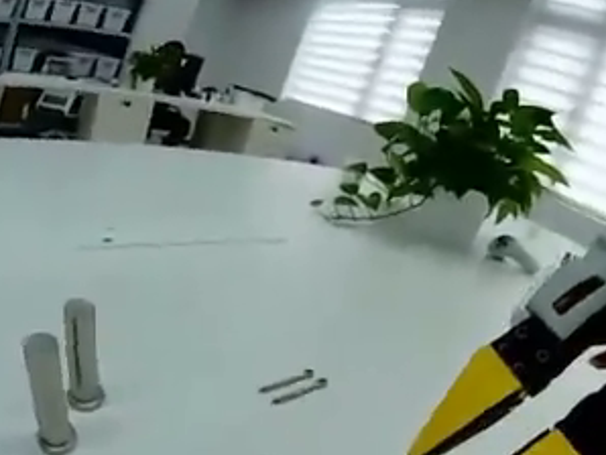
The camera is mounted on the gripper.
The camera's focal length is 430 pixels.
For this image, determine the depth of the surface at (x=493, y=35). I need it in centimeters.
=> Around 256.4 centimeters.
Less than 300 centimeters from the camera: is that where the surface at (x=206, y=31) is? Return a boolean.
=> False
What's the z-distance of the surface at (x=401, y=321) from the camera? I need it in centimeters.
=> Around 44.8 centimeters.
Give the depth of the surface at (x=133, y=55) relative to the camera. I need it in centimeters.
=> Around 312.9 centimeters.
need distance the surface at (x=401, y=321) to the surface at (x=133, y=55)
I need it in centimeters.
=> Around 344.7 centimeters.
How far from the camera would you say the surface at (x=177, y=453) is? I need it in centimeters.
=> Around 21.3 centimeters.
